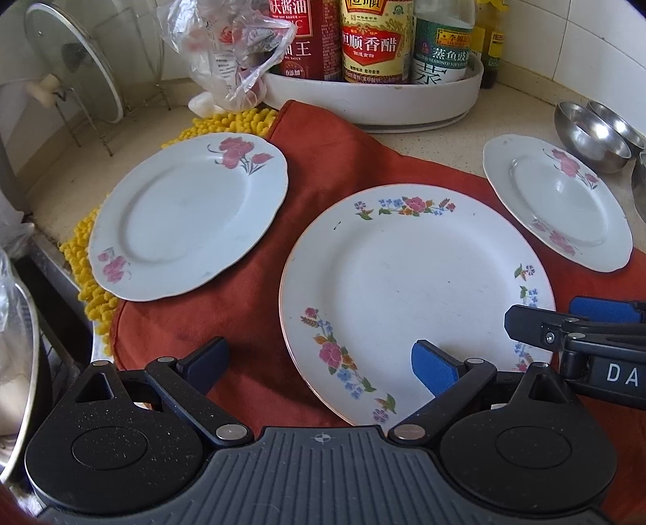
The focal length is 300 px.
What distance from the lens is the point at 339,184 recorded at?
212 mm

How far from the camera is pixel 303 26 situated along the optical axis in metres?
0.194

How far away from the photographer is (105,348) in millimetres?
153

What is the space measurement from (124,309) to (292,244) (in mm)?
121

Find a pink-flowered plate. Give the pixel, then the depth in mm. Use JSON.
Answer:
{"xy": [185, 214], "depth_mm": 214}

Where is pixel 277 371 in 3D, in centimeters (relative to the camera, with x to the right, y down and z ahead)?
(-2.4, 5.2, 15.4)

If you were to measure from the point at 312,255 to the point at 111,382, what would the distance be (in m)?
0.137

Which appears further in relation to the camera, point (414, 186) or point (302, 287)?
point (414, 186)

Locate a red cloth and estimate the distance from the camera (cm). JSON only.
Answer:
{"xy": [323, 161], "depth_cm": 22.4}

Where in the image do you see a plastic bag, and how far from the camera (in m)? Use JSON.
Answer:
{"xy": [230, 48], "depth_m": 0.192}

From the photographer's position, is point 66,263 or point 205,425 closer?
point 205,425

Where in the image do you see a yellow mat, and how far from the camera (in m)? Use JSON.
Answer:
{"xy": [84, 262], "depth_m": 0.195}

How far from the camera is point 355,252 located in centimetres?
19.2

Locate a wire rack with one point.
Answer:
(83, 113)

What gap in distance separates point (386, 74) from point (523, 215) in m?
0.169

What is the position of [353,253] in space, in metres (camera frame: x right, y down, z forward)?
(0.020, -0.013, 0.192)

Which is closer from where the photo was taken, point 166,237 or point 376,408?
point 376,408

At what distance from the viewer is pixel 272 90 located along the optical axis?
0.270 meters

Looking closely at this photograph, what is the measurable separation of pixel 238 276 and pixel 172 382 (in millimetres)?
100

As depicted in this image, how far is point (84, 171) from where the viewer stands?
0.316 meters

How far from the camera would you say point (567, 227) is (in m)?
0.194

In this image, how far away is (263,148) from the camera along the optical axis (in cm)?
23.5
